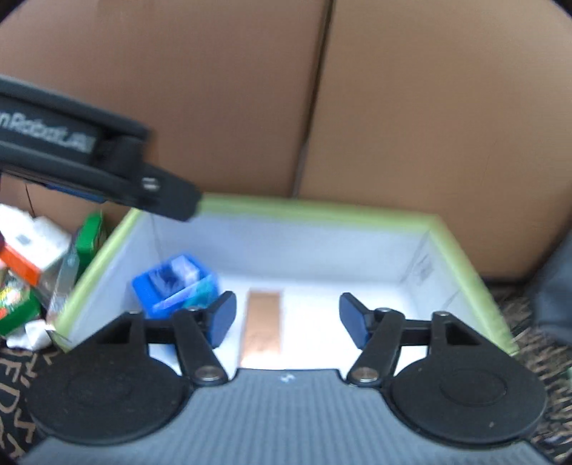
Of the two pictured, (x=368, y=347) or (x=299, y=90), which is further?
(x=299, y=90)

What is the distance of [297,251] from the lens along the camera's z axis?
198mm

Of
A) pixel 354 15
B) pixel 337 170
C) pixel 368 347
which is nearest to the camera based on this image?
pixel 368 347

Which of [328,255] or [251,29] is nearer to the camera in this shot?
[251,29]

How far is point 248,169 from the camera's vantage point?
182 millimetres

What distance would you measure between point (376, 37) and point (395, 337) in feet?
0.539

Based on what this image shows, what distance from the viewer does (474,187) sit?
18.2cm

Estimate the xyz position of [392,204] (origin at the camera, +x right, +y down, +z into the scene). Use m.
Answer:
(0.080, -0.027, 0.195)

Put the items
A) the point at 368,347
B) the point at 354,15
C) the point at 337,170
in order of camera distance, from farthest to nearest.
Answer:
the point at 337,170 > the point at 354,15 > the point at 368,347

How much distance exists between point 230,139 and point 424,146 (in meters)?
0.137

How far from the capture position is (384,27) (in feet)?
0.390

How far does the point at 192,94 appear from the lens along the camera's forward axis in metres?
0.149

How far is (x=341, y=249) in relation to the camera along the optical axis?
0.646 ft

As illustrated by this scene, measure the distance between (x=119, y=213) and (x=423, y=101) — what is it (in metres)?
0.251

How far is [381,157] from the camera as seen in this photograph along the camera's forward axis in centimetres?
17.3

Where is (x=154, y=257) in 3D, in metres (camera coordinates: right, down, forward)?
(-0.105, 0.014, 0.189)

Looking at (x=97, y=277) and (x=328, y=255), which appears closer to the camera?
(x=97, y=277)

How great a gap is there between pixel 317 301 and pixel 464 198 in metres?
0.154

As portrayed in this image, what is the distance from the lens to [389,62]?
0.133 meters

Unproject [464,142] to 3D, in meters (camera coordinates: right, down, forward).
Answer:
(0.133, -0.073, 0.160)

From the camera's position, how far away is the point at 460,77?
13.2cm

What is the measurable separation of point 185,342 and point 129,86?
0.173 meters

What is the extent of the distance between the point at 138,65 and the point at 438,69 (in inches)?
7.97
